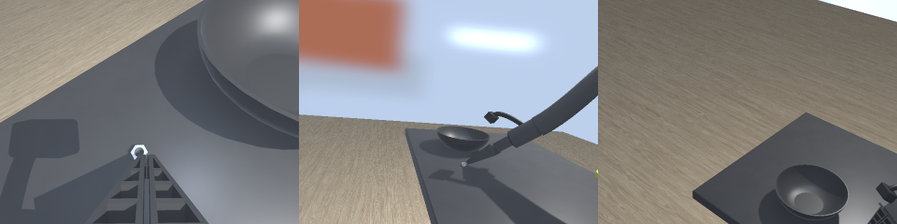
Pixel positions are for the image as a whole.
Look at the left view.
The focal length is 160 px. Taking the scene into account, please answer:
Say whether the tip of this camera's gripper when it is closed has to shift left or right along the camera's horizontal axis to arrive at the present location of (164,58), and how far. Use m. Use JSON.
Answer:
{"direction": "right", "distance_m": 0.021}

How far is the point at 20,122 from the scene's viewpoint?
17.9cm

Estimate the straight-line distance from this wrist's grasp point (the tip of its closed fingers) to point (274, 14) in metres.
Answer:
0.22

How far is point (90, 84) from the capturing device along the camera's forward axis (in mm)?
199

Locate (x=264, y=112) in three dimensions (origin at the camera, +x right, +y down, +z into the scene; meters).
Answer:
(0.068, 0.000, 0.096)

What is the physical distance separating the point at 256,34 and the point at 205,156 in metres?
0.16

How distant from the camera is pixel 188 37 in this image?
0.747 feet

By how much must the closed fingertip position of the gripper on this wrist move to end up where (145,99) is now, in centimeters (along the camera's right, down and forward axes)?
(-0.3, -5.3, 4.7)

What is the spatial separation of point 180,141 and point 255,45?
15.2 cm

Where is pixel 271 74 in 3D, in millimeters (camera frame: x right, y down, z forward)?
(128, -39, 172)

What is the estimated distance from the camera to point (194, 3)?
2.01 meters

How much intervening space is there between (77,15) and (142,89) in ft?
8.35

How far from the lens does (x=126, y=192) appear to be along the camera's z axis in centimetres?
9.4

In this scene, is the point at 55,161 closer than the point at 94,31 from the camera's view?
Yes

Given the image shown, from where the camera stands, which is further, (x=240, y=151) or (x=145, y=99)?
(x=145, y=99)

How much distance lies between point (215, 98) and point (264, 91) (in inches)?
1.85

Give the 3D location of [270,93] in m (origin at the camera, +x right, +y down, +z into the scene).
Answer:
(0.119, -0.018, 0.160)

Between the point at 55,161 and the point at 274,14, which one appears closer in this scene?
the point at 55,161

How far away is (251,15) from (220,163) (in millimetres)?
175

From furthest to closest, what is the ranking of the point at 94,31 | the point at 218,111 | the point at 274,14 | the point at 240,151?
1. the point at 94,31
2. the point at 274,14
3. the point at 218,111
4. the point at 240,151

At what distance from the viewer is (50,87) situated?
58.31 inches

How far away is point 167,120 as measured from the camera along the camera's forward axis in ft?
0.53

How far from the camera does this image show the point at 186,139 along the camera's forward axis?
14.8cm

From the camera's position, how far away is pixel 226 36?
185mm

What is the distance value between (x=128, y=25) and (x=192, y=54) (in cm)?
196.9

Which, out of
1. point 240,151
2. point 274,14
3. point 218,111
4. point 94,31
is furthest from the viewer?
point 94,31
